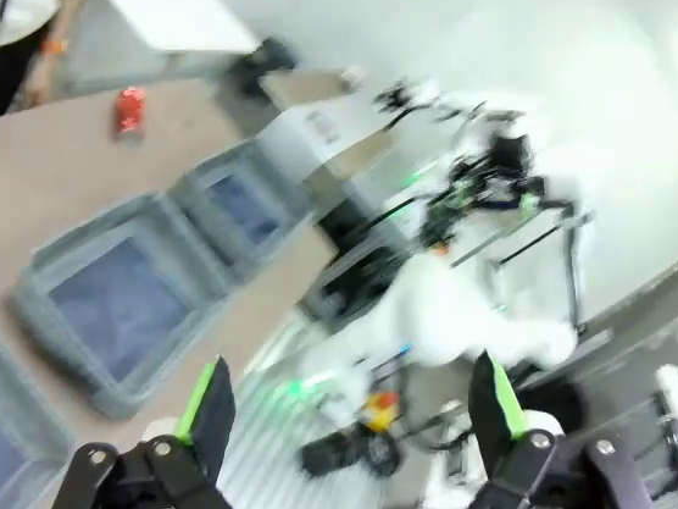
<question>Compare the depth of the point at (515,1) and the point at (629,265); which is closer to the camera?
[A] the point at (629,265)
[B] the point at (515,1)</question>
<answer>B</answer>
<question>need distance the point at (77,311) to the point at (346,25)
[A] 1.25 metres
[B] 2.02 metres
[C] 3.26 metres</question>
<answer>C</answer>
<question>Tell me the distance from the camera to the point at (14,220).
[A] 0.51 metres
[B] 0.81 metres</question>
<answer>A</answer>
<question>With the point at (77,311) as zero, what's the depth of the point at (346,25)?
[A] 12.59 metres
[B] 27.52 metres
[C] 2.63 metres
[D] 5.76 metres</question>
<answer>C</answer>
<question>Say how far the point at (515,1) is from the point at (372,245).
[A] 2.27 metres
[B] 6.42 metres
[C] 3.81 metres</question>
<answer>A</answer>
